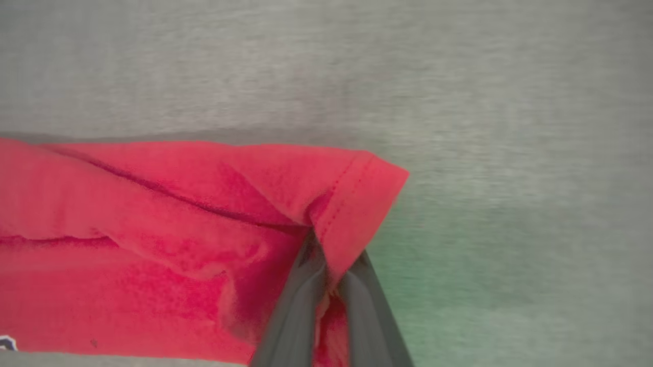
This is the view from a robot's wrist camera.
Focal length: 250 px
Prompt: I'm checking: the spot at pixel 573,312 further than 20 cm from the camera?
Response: No.

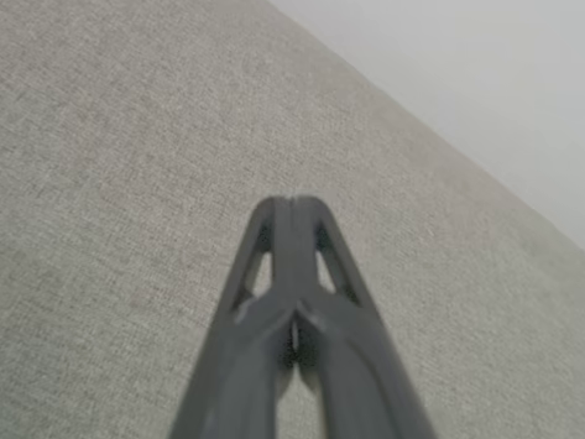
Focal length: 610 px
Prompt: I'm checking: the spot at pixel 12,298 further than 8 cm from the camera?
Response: Yes.

